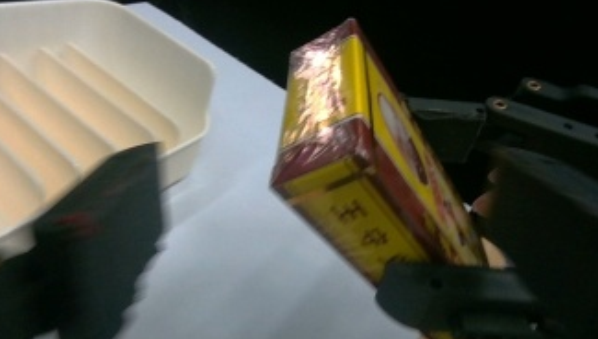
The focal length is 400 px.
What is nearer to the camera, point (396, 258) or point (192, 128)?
point (396, 258)

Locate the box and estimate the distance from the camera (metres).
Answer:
(359,172), 0.083 metres

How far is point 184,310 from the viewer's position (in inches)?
9.64

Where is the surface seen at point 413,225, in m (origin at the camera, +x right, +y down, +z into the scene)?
(0.027, 0.013, 0.096)

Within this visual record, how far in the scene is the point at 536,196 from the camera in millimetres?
69

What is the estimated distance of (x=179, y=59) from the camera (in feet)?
0.996

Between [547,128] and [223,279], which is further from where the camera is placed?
[223,279]

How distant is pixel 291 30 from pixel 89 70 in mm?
908

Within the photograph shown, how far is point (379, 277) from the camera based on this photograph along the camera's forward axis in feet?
0.357

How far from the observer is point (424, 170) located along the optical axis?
0.122 m

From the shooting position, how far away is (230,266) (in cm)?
28.0

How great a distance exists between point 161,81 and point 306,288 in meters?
0.196

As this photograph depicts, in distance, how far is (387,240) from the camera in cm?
9.7

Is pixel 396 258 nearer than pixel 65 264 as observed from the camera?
No

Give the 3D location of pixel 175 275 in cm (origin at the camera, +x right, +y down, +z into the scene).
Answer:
(-8.0, 6.8, 26.0)

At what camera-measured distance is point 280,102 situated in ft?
1.553

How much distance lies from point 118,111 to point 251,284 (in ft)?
0.483

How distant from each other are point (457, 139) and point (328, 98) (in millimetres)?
75
